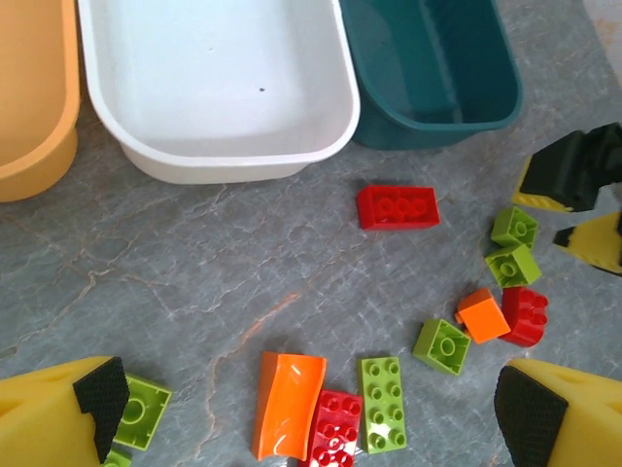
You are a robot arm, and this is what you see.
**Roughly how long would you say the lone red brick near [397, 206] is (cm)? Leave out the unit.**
6.9

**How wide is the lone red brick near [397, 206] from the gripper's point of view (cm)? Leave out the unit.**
3.5

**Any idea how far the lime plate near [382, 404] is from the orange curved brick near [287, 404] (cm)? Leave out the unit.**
7.9

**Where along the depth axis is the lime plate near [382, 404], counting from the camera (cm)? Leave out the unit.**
27.4

